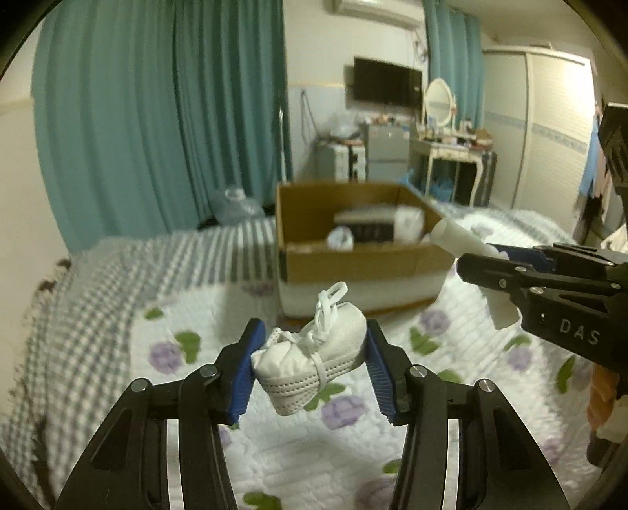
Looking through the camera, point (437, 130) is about 1.83 m away.
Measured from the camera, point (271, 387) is 0.09 m away.
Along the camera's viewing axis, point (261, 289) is 0.32 m out.
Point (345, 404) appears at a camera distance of 0.22 m.
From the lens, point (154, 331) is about 0.25 m away.
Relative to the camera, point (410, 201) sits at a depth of 0.36 m.
